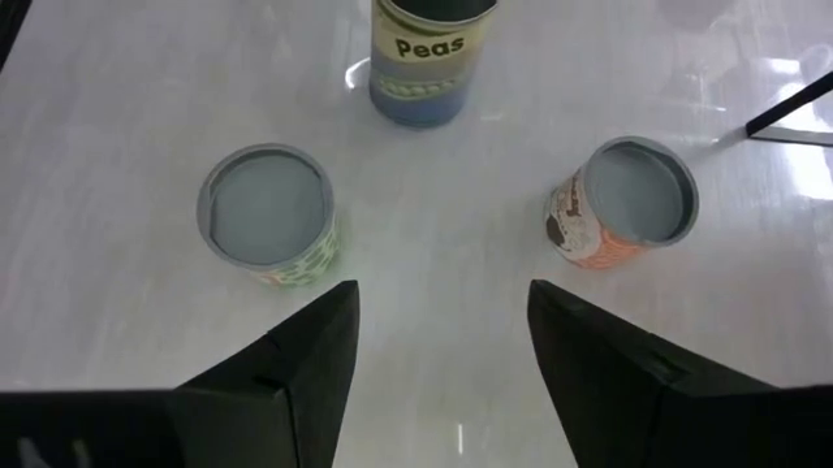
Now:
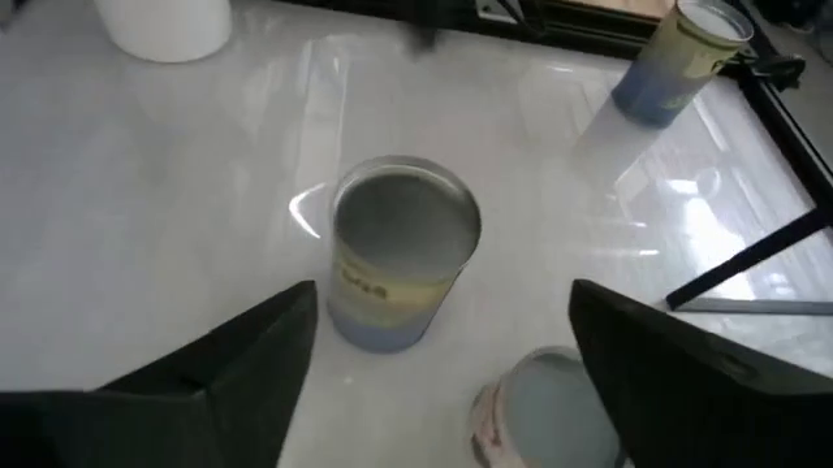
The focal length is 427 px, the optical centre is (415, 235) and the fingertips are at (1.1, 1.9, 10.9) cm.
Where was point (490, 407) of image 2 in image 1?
[568, 187]
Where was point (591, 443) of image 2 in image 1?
[657, 215]
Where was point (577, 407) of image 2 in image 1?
[648, 188]
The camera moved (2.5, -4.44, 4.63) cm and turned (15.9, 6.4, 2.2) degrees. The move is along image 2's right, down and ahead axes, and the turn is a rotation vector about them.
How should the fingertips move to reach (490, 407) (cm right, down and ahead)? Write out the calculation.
Same point in image 1: (568, 187)
Lens distortion: small
Corrected for the turn = (568, 187) rotated by (-15.9, -6.4, -2.2) degrees = (517, 301)
Disparity in y = 301 - 407 = -106 px
Pixels from centre = 301 - 235 = 66 px
Depth = (focal length × move down - pixels from centre × move ahead) / disparity = (427 × (-4.44) - 66 × 4.63) / (-106) = (-1895.88 - 305.58) / (-106) = -2201.46 / (-106) = 20.8 cm
Right of the camera = (x - centre x) × depth / focal length = (490 - 415) × 20.8 / 427 = 3.7 cm
Down from the camera = (y - centre y) × depth / focal length = (407 - 235) × 20.8 / 427 = 8.4 cm
From the fingertips = (right, down, depth) - fingertips = (3.7, 8.4, 20.8) - (1.1, 1.9, 10.9) = (2.6, 6.5, 9.9) cm
If I closed now, would that point be between the fingertips? no
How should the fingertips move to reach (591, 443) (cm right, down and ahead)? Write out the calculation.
Same point in image 1: (657, 215)
Lens distortion: small
Corrected for the turn = (657, 215) rotated by (-15.9, -6.4, -2.2) degrees = (603, 325)
Disparity in y = 325 - 443 = -118 px
Pixels from centre = 325 - 235 = 90 px
Depth = (focal length × move down - pixels from centre × move ahead) / disparity = (427 × (-4.44) - 90 × 4.63) / (-118) = (-1895.88 - 416.7) / (-118) = -2312.58 / (-118) = 19.6 cm
Right of the camera = (x - centre x) × depth / focal length = (591 - 415) × 19.6 / 427 = 8.1 cm
Down from the camera = (y - centre y) × depth / focal length = (443 - 235) × 19.6 / 427 = 9.5 cm
From the fingertips = (right, down, depth) - fingertips = (8.1, 9.5, 19.6) - (1.1, 1.9, 10.9) = (7.0, 7.6, 8.7) cm
If I closed now, would that point be between the fingertips? no
